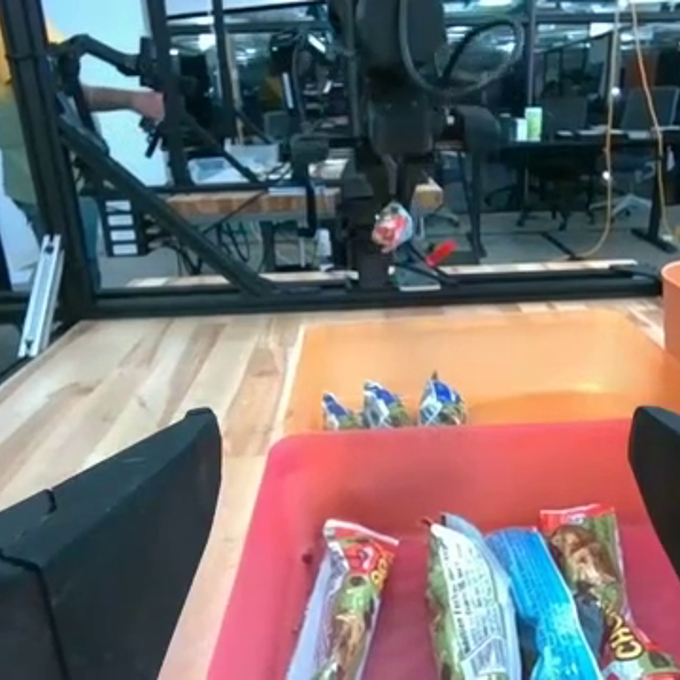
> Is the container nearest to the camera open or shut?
Open
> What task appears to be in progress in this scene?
Packaged items appear to be being sorted or moved between bins by a robot.
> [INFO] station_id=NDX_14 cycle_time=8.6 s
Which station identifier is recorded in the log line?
The identifier is NDX_14.
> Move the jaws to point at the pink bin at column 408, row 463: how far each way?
left 0.0 cm, down 12.1 cm
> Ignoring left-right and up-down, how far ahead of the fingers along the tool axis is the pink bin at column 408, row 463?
approx. 19.0 cm
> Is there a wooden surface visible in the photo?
Yes, a light wooden tabletop is visible.
